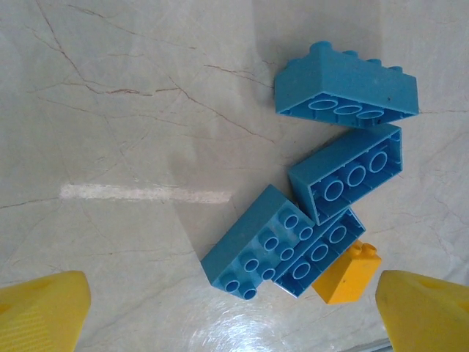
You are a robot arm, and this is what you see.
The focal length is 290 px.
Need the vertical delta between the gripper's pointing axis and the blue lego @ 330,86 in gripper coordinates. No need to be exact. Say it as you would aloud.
two inches up
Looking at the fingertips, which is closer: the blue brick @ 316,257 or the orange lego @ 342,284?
the blue brick
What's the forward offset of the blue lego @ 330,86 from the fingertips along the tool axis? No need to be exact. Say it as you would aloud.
two inches
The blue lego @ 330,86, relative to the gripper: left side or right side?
right
